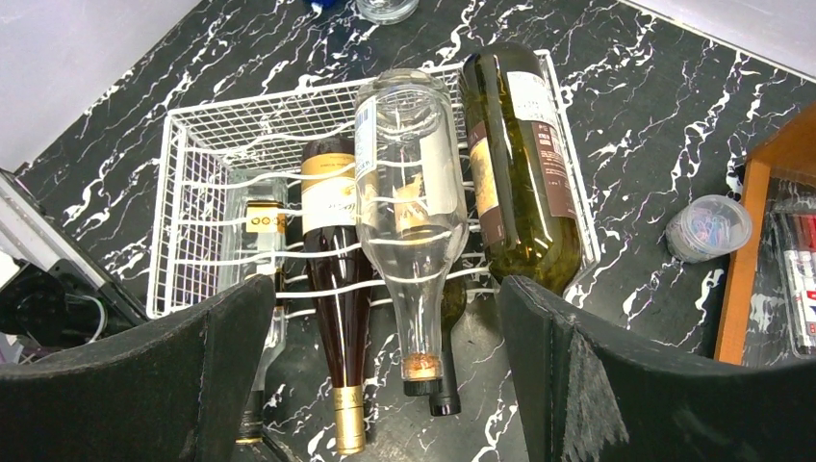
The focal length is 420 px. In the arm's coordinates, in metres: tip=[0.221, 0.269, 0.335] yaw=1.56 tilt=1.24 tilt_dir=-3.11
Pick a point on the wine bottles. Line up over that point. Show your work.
Wine bottles: at (408, 192)
Spot straight below the gripper: (428, 340)
Gap right in the picture ~ -0.009 m
Gap up in the picture ~ 0.107 m
Picture right, in the arm's axes = (cos(yaw), sin(yaw)) = (cos(1.56), sin(1.56)) = (0.011, 1.000)
Picture up, in the arm's axes = (-sin(yaw), cos(yaw)) = (-1.000, 0.011)
Move = gap right * picture right + gap up * picture up = -0.009 * (0.011, 1.000) + 0.107 * (-1.000, 0.011) = (-0.107, -0.008) m
Goal = tip + move = (0.221, 0.269) + (-0.107, -0.008) = (0.114, 0.261) m
Distance to move = sqrt((-0.107)**2 + (-0.008)**2) = 0.107 m
Already lined up (within 0.02 m)? 0.107 >= 0.02, so no
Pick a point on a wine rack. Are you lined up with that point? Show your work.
Wine rack: at (207, 136)
Spot straight below the gripper: (428, 340)
Gap right in the picture ~ -0.235 m
Gap up in the picture ~ 0.227 m
Picture right, in the arm's axes = (cos(yaw), sin(yaw)) = (cos(1.56), sin(1.56)) = (0.011, 1.000)
Picture up, in the arm's axes = (-sin(yaw), cos(yaw)) = (-1.000, 0.011)
Move = gap right * picture right + gap up * picture up = -0.235 * (0.011, 1.000) + 0.227 * (-1.000, 0.011) = (-0.230, -0.233) m
Goal = tip + move = (0.221, 0.269) + (-0.230, -0.233) = (-0.009, 0.036) m
Distance to move = sqrt((-0.230)**2 + (-0.233)**2) = 0.327 m
Lined up (within 0.02 m)? 0.327 >= 0.02, so no
